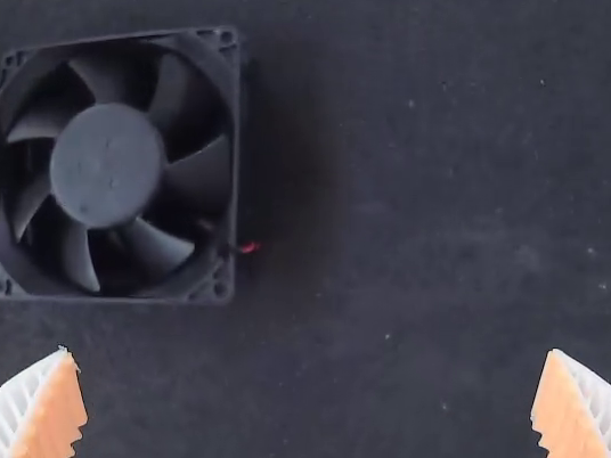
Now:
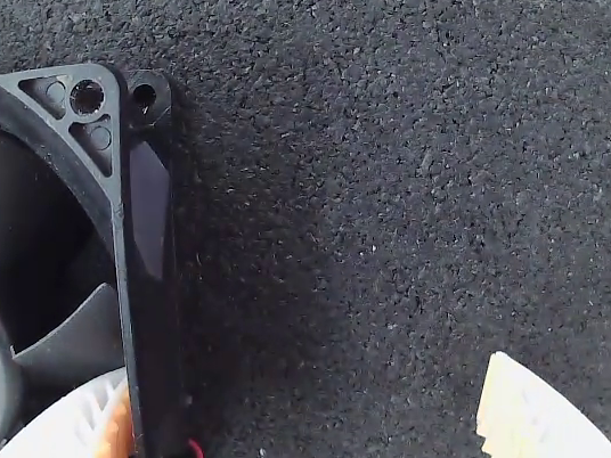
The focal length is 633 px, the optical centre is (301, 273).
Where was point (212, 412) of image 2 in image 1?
[259, 226]
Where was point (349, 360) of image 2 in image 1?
[331, 191]
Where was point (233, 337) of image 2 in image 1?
[271, 182]
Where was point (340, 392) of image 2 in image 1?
[327, 210]
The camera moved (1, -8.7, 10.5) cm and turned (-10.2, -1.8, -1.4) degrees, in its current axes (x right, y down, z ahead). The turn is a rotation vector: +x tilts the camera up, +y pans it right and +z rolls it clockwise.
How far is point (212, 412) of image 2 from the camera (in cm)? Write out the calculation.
Match in image 1: (259, 226)
Lens distortion: small
Without the rotation = (259, 226) rotated by (10.2, 1.8, 1.4) degrees = (281, 109)
Disparity in y = 109 - 412 = -303 px
Pixels from centre = 109 - 273 = -164 px
Depth = (focal length · move down - pixels from centre · move ahead) / disparity = (633 · (-8.7) - (-164) · 10.5) / (-303) = (-5507.1 - (-1722)) / (-303) = -3785.1 / (-303) = 12.5 cm
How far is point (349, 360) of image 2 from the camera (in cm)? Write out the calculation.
Match in image 1: (331, 191)
Lens distortion: small
Without the rotation = (331, 191) rotated by (10.2, 1.8, 1.4) degrees = (356, 73)
Disparity in y = 73 - 360 = -287 px
Pixels from centre = 73 - 273 = -200 px
Depth = (focal length · move down - pixels from centre · move ahead) / disparity = (633 · (-8.7) - (-200) · 10.5) / (-287) = (-5507.1 - (-2100)) / (-287) = -3407.1 / (-287) = 11.9 cm
